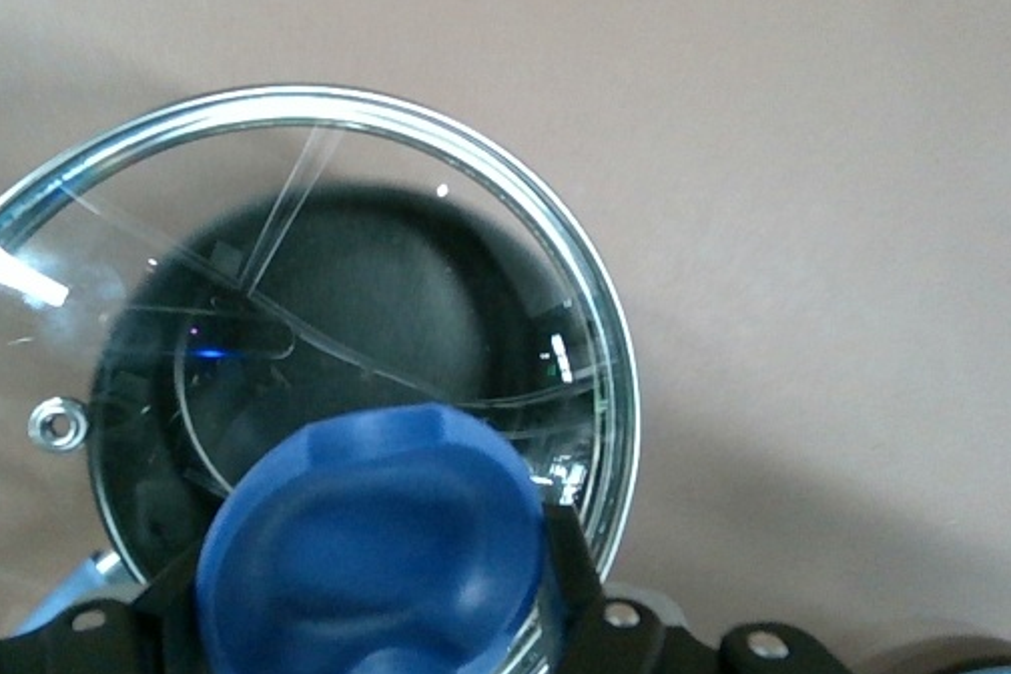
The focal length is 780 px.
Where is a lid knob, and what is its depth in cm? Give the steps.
Pixel: (374, 570)
Opposite edges: (199, 622), (542, 514)
Span in pixels = √((542 − 199)² + (622 − 514)²) = 360 px
Actual span ≈ 5.9 cm
Distance = focal length × actual span / span in pixels = 780 × 5.9 / 360 = 12.8 cm
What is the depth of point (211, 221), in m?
0.278
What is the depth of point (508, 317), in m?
0.272
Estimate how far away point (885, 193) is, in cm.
35.0
